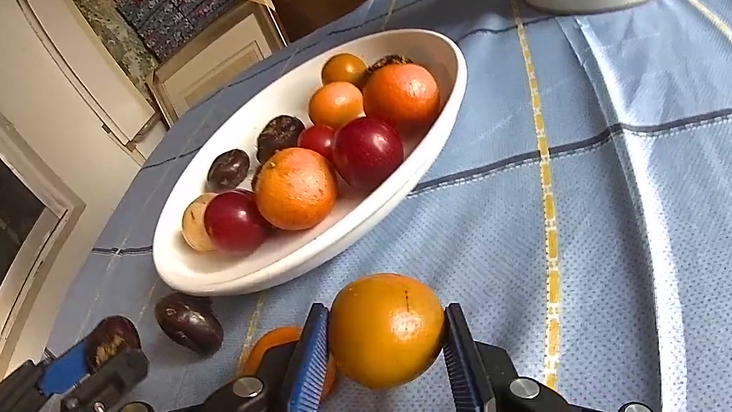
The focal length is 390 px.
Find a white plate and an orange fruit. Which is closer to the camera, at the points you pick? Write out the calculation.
White plate: at (260, 109), depth ≈ 35.3 cm
Orange fruit: at (386, 320), depth ≈ 10.7 cm
Depths: 10.7 < 35.3
Closer: orange fruit
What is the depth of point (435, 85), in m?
0.209
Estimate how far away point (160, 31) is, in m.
1.246
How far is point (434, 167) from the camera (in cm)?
21.7
